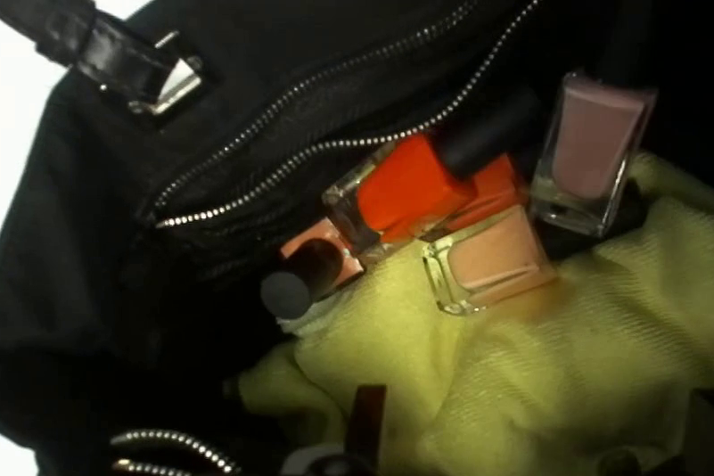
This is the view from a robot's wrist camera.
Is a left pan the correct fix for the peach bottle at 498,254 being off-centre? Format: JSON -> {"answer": "no"}
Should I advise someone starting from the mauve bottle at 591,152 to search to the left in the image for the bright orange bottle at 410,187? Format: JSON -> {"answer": "yes"}
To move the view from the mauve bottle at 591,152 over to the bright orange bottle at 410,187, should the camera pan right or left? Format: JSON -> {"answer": "left"}
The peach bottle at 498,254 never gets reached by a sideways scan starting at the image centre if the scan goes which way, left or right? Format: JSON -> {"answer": "left"}
